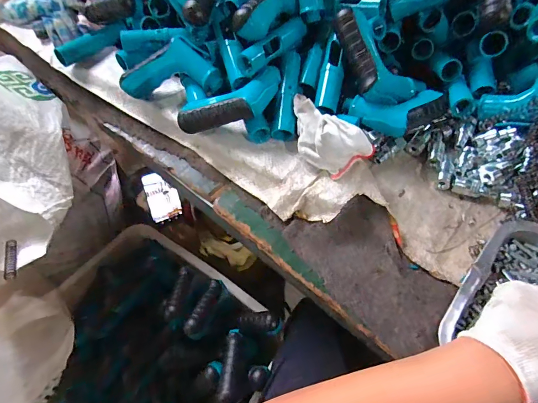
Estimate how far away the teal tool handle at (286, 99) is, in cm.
46.3
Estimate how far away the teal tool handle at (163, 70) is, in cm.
49.7
